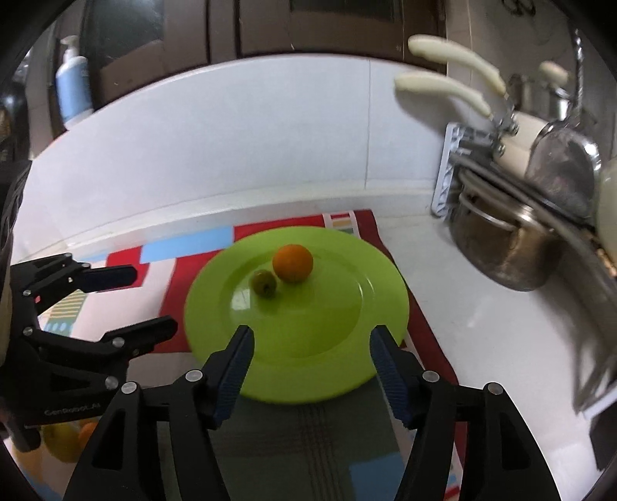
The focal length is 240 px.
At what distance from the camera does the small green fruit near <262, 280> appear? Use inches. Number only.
9.3
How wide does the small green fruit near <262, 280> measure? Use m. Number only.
0.027
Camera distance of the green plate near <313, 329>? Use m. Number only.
0.211
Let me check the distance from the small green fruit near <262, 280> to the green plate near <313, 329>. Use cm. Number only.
7.1
